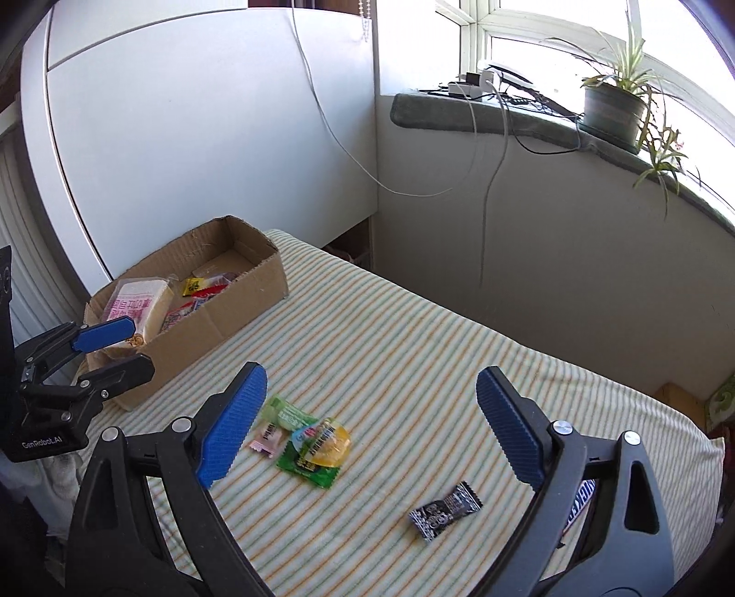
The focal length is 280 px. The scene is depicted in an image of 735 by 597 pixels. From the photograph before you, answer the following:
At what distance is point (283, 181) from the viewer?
463 mm

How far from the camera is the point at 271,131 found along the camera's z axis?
39.4cm

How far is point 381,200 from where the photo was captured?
70.2cm

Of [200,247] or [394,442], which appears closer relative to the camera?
[394,442]

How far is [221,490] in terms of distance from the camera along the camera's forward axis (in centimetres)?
15.9

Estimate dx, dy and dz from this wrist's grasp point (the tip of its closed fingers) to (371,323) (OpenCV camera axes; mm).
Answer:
(1, -3, 160)

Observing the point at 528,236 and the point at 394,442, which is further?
the point at 528,236

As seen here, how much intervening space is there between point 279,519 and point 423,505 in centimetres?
10.5

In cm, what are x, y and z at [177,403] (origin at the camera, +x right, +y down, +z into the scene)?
(-18.8, 11.1, 21.5)

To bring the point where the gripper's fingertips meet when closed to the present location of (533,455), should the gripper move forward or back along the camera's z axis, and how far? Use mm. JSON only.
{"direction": "back", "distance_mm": 70}

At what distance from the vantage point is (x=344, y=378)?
24.3 cm

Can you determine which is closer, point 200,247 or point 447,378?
point 447,378

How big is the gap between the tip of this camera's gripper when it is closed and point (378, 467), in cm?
11.2

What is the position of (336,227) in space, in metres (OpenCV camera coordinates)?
(-0.074, -0.145, 0.639)

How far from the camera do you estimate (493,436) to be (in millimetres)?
193

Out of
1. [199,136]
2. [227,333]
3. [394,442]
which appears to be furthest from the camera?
[199,136]

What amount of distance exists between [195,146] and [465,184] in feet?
1.629

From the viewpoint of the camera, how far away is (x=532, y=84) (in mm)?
649

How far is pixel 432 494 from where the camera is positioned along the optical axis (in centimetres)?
16.4

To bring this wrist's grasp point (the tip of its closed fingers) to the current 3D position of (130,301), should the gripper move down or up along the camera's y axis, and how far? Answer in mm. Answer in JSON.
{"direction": "up", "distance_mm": 24}

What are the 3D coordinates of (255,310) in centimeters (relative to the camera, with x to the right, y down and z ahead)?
(-12.5, 2.2, 29.2)

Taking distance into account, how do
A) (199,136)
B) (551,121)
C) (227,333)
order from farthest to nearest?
1. (551,121)
2. (199,136)
3. (227,333)

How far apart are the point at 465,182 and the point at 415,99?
205 millimetres

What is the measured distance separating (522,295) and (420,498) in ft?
1.727

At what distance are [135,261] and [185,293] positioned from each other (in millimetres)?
94

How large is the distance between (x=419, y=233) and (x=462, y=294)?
0.611 feet

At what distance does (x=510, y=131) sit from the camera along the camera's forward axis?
408mm
